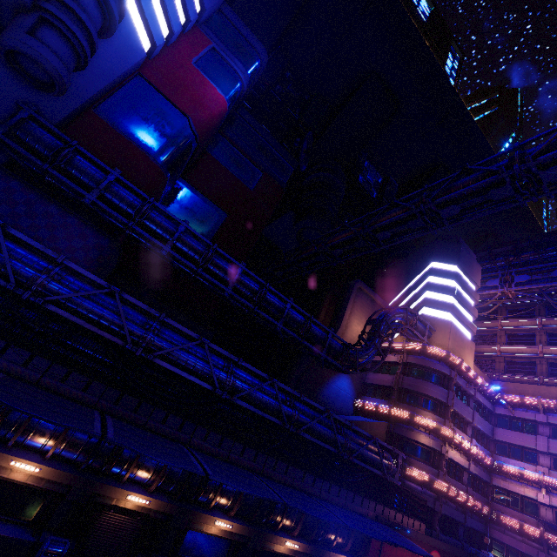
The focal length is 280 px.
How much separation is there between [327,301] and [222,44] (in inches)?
1261

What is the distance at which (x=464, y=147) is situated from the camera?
2350 inches

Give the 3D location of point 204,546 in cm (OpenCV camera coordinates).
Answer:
(-402, 1462, 1521)

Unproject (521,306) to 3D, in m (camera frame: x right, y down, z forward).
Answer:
(40.31, 4.69, 46.16)

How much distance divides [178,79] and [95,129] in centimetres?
882

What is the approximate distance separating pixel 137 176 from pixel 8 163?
6748mm

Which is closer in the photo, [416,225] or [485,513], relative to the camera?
[416,225]

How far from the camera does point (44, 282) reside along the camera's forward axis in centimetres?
1182

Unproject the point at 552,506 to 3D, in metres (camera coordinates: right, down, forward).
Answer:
(26.51, 22.12, 26.97)

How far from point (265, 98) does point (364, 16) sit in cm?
2123

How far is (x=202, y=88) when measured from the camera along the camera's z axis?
965 inches

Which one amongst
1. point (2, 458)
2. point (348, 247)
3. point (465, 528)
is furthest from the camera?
point (465, 528)

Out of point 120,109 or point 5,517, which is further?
point 120,109

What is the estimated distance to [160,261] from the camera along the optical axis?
2739 cm

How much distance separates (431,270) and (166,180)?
3486 centimetres

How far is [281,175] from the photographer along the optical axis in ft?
127

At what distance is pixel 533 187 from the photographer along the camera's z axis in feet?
49.3

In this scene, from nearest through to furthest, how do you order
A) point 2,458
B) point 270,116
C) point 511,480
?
point 2,458 → point 511,480 → point 270,116

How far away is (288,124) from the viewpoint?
55.9 metres

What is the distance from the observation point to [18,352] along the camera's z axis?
39.2 ft

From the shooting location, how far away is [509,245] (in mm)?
44406

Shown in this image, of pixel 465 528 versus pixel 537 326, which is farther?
pixel 537 326

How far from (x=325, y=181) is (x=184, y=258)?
3324 centimetres
